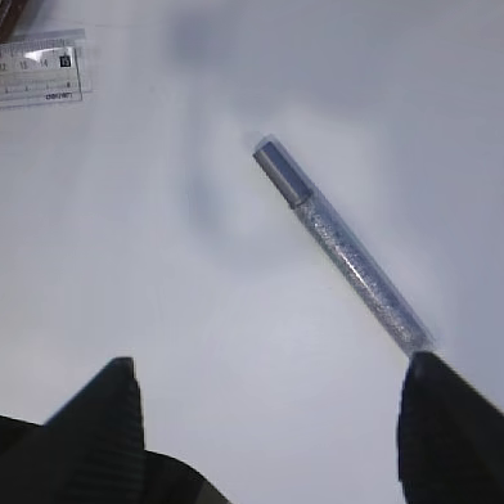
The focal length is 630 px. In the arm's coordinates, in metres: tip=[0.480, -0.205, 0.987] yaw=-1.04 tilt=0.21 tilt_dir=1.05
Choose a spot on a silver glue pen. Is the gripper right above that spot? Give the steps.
Silver glue pen: pixel (314, 210)
Where the gripper would land: (299, 202)
Offset right in the picture ≈ 0.007 m
Offset up in the picture ≈ -0.004 m
Picture right, in the arm's axes = (cos(yaw), sin(yaw)) = (cos(-1.04), sin(-1.04)) = (0.506, -0.862)
Picture up, in the arm's axes = (-sin(yaw), cos(yaw)) = (0.862, 0.506)
Move = offset right × picture right + offset up × picture up = 0.007 × (0.506, -0.862) + (-0.004) × (0.862, 0.506) = (0.000, -0.008) m
New position = tip + move = (0.480, -0.205) + (0.000, -0.008) = (0.480, -0.213) m
Length of the move = √(0.000² + (-0.008)²) = 0.008 m
Lined up (within 0.02 m)? 0.008 < 0.02, so yes
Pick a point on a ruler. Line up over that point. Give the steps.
Ruler: pixel (40, 68)
Where the gripper would land: (299, 202)
Offset right in the picture ≈ -0.127 m
Offset up in the picture ≈ 0.060 m
Picture right, in the arm's axes = (cos(yaw), sin(yaw)) = (cos(-1.04), sin(-1.04)) = (0.506, -0.862)
Picture up, in the arm's axes = (-sin(yaw), cos(yaw)) = (0.862, 0.506)
Move = offset right × picture right + offset up × picture up = -0.127 × (0.506, -0.862) + 0.060 × (0.862, 0.506) = (-0.013, 0.140) m
New position = tip + move = (0.480, -0.205) + (-0.013, 0.140) = (0.467, -0.065) m
Length of the move = √((-0.013)² + 0.140²) = 0.141 m
Already lined up (within 0.02 m)? 0.141 ≥ 0.02, so no
